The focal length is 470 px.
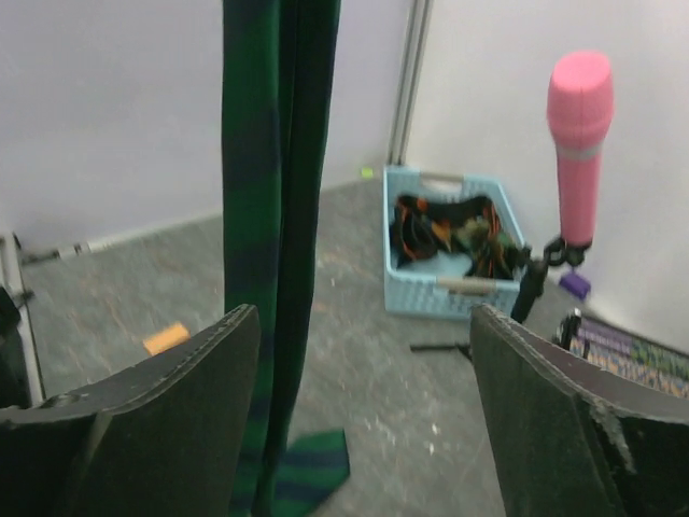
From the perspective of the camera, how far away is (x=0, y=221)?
2.333ft

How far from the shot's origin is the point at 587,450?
0.069 metres

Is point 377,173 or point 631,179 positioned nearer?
point 631,179

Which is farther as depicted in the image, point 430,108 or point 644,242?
point 430,108

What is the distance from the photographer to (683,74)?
54.1cm

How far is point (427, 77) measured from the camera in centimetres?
90.6

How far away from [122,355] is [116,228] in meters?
0.318

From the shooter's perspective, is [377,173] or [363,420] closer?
[363,420]

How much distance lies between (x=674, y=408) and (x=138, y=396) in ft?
0.274

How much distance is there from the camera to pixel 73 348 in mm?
576

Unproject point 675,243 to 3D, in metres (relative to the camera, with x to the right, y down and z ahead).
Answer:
(0.450, -0.020, 0.605)

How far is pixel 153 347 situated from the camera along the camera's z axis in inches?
22.57

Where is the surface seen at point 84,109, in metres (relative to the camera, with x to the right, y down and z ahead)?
(-0.368, -0.212, 0.677)

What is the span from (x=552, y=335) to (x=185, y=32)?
0.690m

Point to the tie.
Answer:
[276, 194]

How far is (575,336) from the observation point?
59.4 cm

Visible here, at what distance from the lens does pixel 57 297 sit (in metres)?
0.636

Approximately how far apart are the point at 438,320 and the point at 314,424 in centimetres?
23.8
